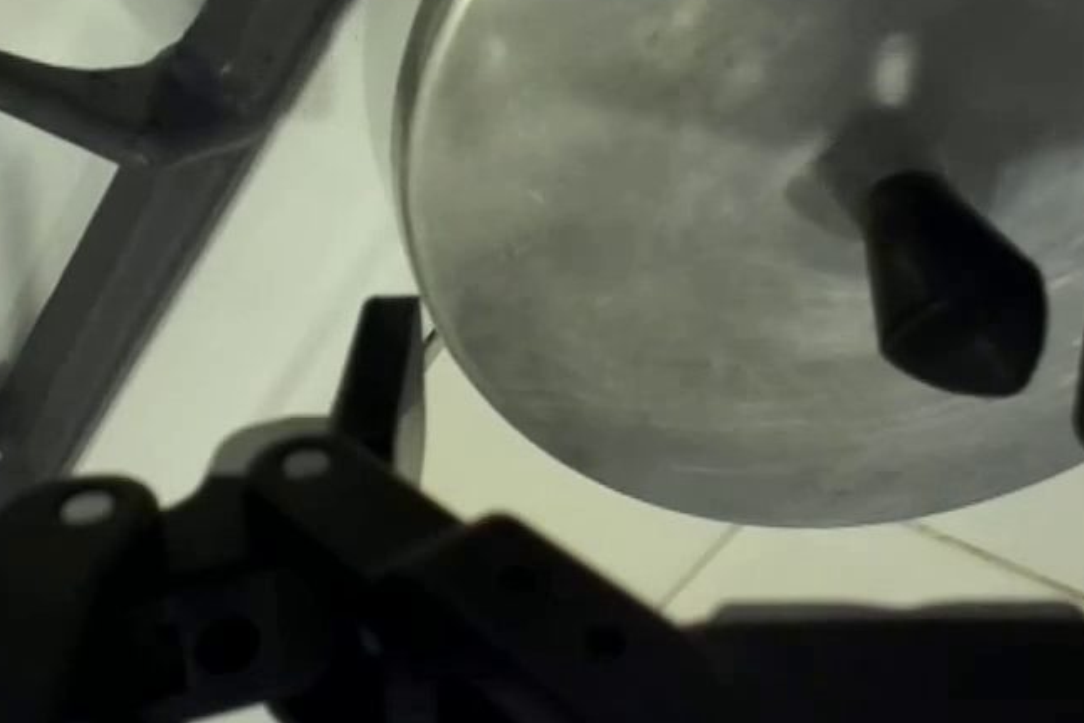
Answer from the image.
Tell me the actual length of the black knob.
approx. 33 millimetres
The black knob: how wide?
approx. 22 millimetres
